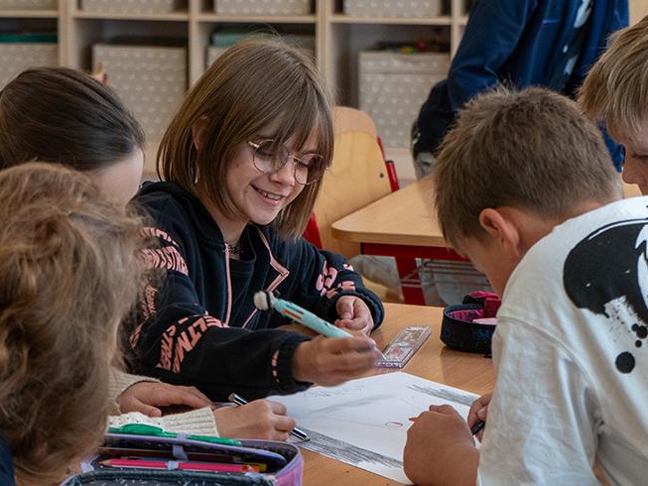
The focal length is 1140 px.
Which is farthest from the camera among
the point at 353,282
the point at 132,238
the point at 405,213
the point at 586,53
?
the point at 586,53

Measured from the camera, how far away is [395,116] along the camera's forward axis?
511cm

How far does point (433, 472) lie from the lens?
3.96 feet

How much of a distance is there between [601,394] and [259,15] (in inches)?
169

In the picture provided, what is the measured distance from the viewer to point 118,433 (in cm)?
119

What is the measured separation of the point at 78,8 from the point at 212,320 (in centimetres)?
407

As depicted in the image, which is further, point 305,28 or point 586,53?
point 305,28

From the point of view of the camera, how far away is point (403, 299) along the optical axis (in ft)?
10.2

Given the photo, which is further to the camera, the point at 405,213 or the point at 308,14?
the point at 308,14

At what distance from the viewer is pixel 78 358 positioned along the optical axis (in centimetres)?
90

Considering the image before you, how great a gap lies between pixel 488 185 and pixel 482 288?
182 centimetres

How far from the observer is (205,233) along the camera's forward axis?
68.7 inches

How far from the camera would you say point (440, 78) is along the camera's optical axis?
4978 mm

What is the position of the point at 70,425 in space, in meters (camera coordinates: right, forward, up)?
(-0.21, 0.93, -0.15)

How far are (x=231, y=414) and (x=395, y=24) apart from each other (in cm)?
408

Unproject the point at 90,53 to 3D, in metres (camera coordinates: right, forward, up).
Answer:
(-1.11, 5.44, 0.90)

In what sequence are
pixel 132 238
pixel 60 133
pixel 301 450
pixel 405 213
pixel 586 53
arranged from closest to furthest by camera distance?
pixel 132 238 → pixel 301 450 → pixel 60 133 → pixel 405 213 → pixel 586 53

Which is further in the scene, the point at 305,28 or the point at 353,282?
the point at 305,28

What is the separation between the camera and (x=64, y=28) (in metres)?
5.23

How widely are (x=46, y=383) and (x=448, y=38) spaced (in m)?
4.53

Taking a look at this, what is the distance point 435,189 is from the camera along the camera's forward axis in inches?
47.0

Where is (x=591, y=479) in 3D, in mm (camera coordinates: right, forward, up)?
(233, 996, -206)

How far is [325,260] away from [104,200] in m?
1.09
